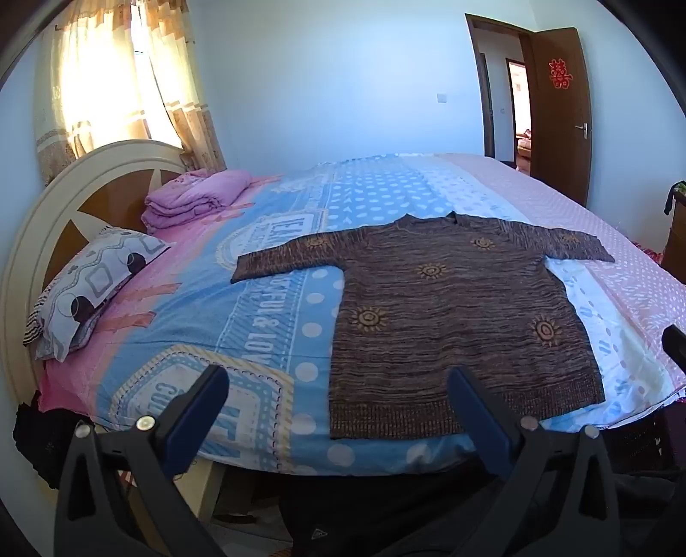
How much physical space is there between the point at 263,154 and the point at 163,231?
158.0cm

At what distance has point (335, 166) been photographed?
1.390m

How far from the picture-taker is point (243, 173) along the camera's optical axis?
4.454ft

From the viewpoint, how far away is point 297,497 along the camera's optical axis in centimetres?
24.8

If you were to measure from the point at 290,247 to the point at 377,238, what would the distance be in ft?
0.665

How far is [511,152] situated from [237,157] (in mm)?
4233

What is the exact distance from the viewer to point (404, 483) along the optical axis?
235 mm

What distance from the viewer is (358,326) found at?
367 millimetres

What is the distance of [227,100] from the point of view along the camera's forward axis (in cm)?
185.9

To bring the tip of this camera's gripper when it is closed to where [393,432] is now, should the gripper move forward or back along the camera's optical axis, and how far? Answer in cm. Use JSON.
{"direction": "forward", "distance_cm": 12.3}

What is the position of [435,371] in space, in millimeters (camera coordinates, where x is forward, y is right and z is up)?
(291, 122, -96)

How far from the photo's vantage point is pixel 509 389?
0.250 meters

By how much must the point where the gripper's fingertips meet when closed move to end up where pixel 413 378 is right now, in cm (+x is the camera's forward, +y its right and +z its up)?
(16.4, 9.4, -6.9)

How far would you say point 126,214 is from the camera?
0.909 metres

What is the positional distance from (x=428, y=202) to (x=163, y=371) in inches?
30.11

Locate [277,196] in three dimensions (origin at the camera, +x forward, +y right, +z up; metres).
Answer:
(1.018, -0.238, 0.395)

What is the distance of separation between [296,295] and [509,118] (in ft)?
15.696

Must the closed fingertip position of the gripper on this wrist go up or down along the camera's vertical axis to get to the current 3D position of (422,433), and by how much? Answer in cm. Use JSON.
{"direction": "down", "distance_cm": 12.1}

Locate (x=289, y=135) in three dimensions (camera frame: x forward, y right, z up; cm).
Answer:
(209.8, -42.3, 145.2)

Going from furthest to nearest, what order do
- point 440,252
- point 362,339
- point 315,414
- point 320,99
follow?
1. point 320,99
2. point 440,252
3. point 362,339
4. point 315,414

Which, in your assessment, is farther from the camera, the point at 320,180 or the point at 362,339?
the point at 320,180

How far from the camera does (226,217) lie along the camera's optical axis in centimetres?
92.2

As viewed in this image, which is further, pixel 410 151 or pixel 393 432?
pixel 410 151

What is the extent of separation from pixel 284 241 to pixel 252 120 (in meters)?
2.118

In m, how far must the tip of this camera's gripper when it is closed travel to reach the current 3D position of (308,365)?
0.215

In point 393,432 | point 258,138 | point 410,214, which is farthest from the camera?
point 258,138

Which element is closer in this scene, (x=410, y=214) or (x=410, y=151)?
(x=410, y=214)
